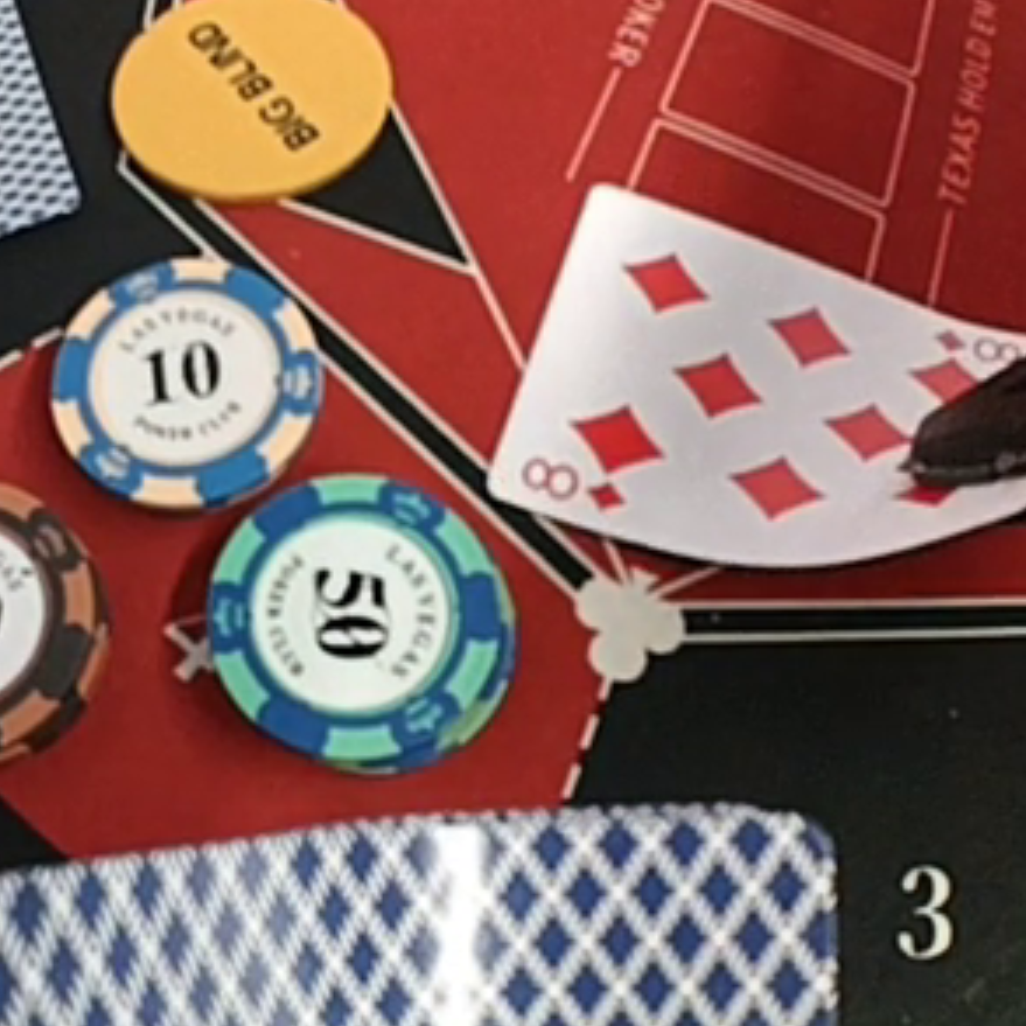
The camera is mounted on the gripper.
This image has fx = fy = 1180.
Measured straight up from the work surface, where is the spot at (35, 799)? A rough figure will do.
About 0 centimeters

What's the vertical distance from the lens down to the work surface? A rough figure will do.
About 16 centimeters

